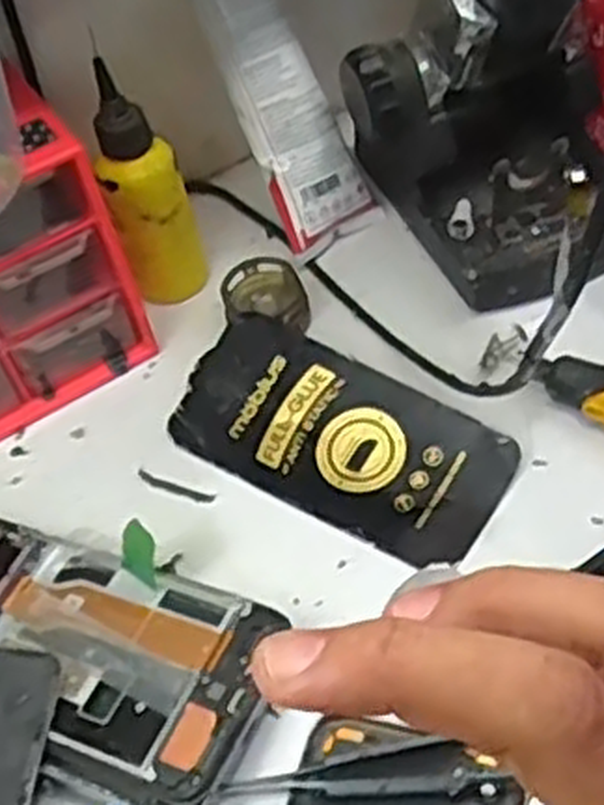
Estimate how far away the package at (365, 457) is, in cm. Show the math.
Edge pixels: (194, 368), (490, 519)
Physical size ≈ 14.0 cm
Size in pixels = √((490 - 194)² + (519 - 368)²) = 332 px
Focal length ≈ 1040 px
Depth = focal length · physical size / size in pixels = 1040 · 14.0 / 332 = 43.9 cm
